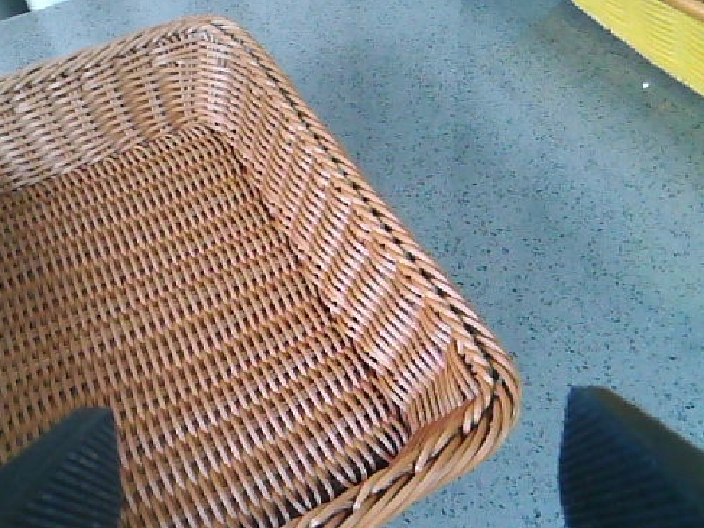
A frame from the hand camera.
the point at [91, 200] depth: 43 centimeters
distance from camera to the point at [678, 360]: 34 centimeters
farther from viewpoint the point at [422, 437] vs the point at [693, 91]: The point at [693, 91]
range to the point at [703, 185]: 40 centimeters
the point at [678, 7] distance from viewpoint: 40 centimeters
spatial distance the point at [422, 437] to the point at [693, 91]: 32 centimeters
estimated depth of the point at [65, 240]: 41 centimeters
